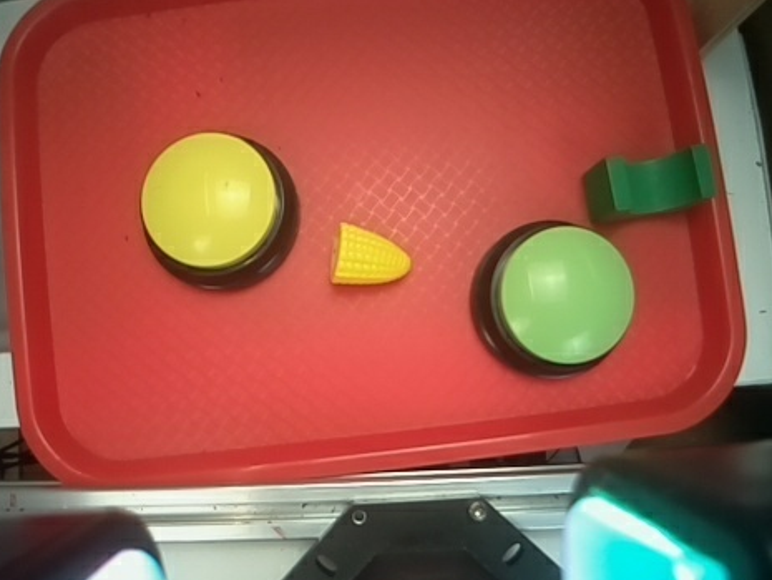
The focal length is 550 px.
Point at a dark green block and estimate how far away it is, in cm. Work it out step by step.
Location: (648, 185)
Opposite edges: (586, 194), (713, 175)
Apparent size = sqrt((713 - 586)^2 + (194 - 175)^2) = 128 px
Physical size ≈ 6.7 cm
Depth = focal length * physical size / apparent size = 550 * 6.7 / 128 = 28.8 cm
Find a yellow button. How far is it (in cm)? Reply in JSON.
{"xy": [213, 208], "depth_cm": 27.1}
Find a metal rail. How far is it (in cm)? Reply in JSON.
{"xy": [369, 497], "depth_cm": 28.2}
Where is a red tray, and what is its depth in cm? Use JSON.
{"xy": [417, 75], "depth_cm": 30.8}
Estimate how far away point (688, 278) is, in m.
0.30
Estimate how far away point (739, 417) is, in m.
0.31
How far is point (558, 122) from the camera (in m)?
0.31
